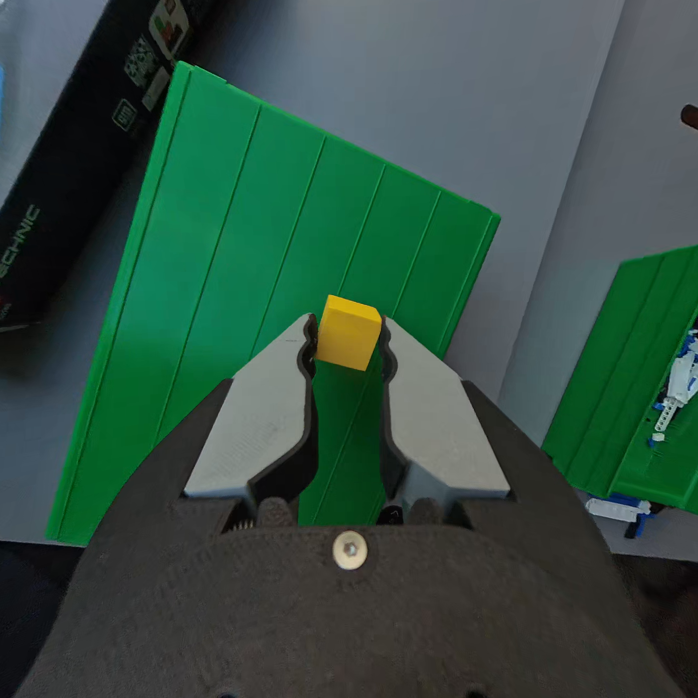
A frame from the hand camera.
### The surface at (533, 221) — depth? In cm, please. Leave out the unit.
28.1

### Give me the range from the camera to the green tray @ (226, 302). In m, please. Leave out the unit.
0.159

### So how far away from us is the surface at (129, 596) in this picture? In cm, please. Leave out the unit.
4.7

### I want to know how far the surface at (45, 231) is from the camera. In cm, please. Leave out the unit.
19.4

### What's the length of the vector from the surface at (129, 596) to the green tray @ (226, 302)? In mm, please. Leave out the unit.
133

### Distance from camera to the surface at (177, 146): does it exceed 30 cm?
no

